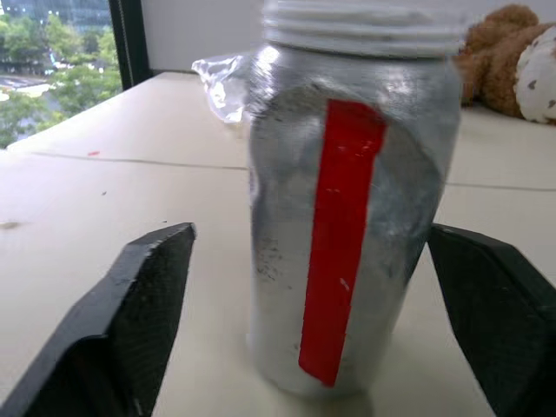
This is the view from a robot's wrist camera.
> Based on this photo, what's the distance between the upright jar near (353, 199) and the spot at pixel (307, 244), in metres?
about 0.016 m
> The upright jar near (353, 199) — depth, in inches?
about 2.8 in
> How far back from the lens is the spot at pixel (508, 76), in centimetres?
about 39.3 cm
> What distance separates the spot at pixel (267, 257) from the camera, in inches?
about 3.3 in
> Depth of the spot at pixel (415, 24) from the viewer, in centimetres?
about 6.4 cm
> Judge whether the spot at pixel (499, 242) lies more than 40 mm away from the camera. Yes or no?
yes
